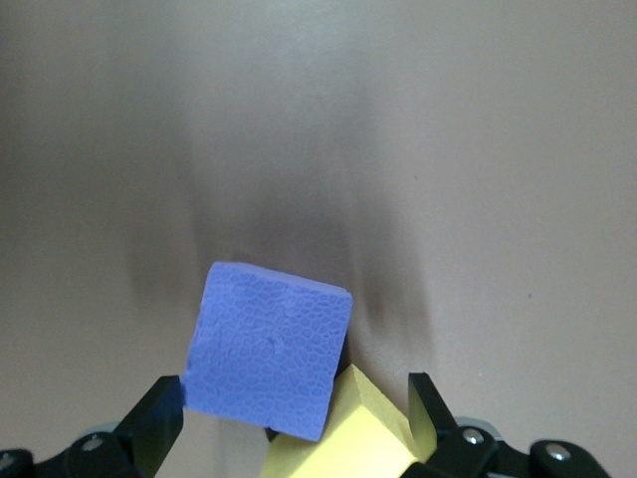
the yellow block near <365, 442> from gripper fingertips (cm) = 3.7
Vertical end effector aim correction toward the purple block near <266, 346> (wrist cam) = up
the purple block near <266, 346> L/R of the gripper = left
